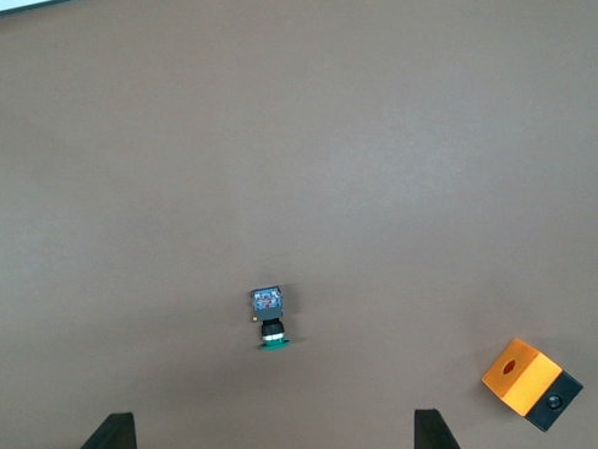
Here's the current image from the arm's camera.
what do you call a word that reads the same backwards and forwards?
a palindrome

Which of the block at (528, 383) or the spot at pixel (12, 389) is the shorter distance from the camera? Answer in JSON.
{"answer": "block at (528, 383)"}

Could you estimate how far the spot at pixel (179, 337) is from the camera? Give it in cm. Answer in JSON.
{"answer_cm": 62.9}

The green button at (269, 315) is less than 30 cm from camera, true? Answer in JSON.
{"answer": false}

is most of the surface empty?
yes, most of it is bare.

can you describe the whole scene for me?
it's a mostly empty, greyish-brown surface seen from above, with two dark gripper tips poking in at the bottom edge. a small part with a blue, black and green look sits near the lower middle, and an orange and black block lies at an angle in the lower right. a bit of something pale shows in the top left corner.

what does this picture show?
a plain greyish-brown surface with a small green-tipped electrical-looking part and an orange and black block on it, seen from above a gripper.

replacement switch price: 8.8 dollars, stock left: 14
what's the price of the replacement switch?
the replacement switch costs 8.8 dollars.

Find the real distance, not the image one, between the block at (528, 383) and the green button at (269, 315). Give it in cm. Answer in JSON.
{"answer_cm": 31.6}

